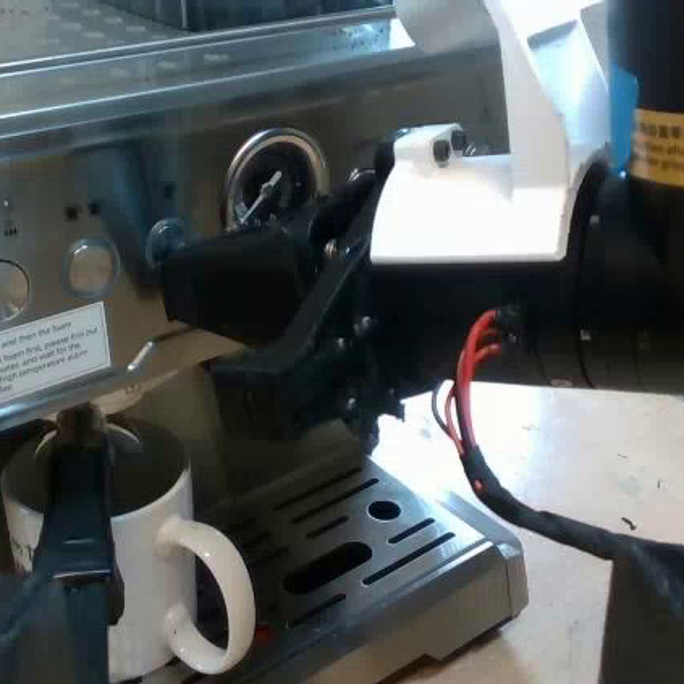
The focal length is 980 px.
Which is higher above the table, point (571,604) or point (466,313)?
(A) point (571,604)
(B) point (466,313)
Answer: B
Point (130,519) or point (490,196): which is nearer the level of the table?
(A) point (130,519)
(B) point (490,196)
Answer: A
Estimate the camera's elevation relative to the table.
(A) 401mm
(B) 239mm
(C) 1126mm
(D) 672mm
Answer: A
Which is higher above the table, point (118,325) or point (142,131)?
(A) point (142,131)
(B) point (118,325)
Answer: A
